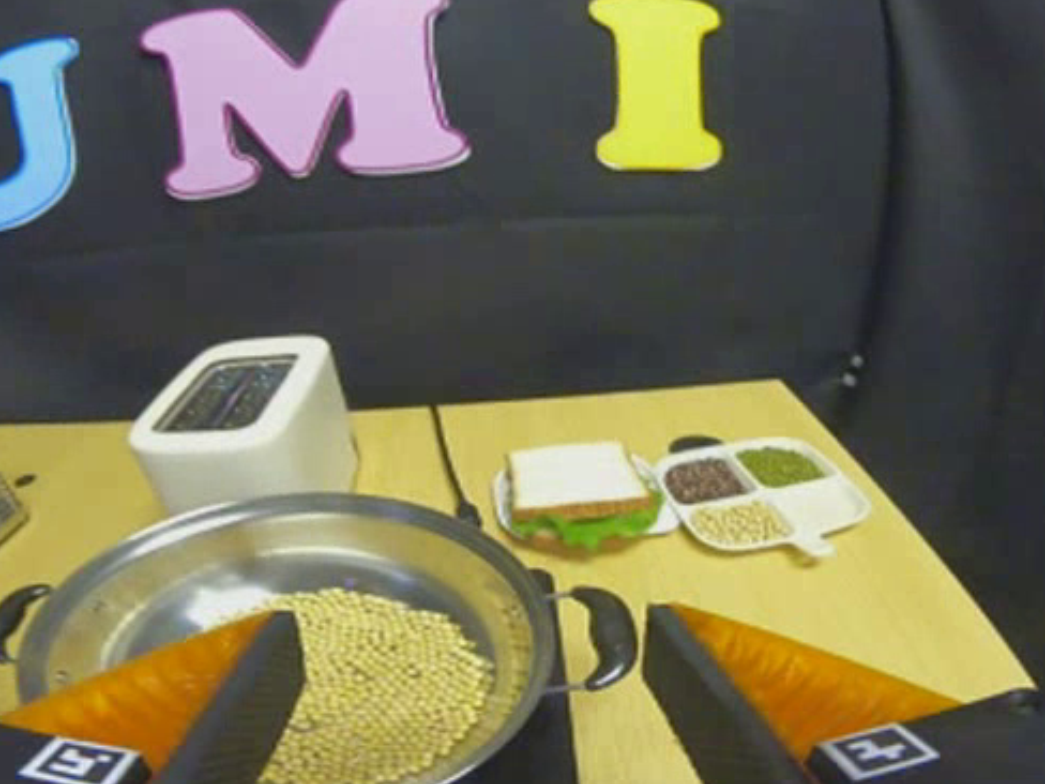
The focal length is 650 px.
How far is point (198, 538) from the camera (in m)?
0.371
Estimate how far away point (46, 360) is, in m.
0.717
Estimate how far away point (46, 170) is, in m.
0.582
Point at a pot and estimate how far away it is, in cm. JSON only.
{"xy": [247, 551], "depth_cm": 38.7}
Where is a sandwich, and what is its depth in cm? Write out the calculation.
Location: (579, 493)
Edge pixels: (510, 495), (656, 495)
Size in pixels = 656 - 510 = 146 px
Actual size: about 10.2 cm
Distance = focal length * actual size / size in pixels = 650 * 10.2 / 146 = 45.4 cm
